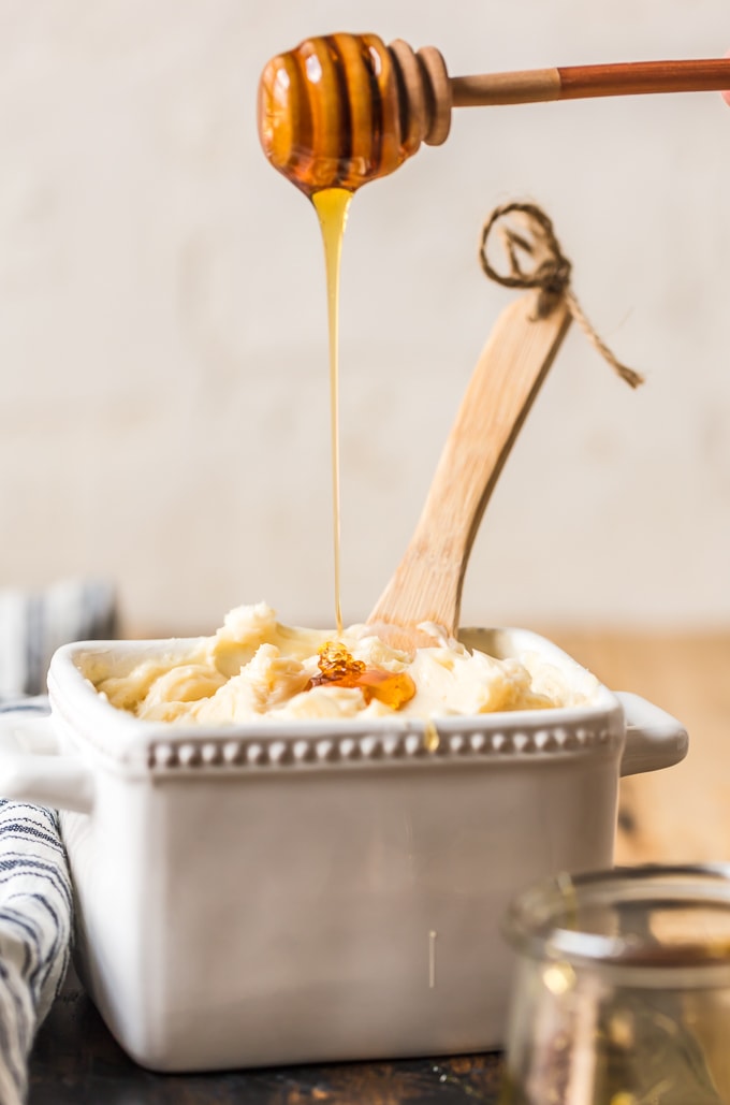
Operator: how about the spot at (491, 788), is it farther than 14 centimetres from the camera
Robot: Yep
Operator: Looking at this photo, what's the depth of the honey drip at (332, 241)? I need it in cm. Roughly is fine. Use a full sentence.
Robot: From the viewpoint of this photo, the honey drip at (332, 241) is 39 centimetres away.
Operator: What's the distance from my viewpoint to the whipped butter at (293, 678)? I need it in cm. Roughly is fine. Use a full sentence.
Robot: The whipped butter at (293, 678) has a depth from the camera of 36 centimetres.
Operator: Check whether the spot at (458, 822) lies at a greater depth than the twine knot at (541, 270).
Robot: Nope
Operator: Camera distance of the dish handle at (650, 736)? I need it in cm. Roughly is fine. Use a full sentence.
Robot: The range from the camera to the dish handle at (650, 736) is 36 centimetres.
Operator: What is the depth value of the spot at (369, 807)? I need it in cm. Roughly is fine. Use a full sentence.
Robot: From the lens, the spot at (369, 807) is about 33 centimetres away.
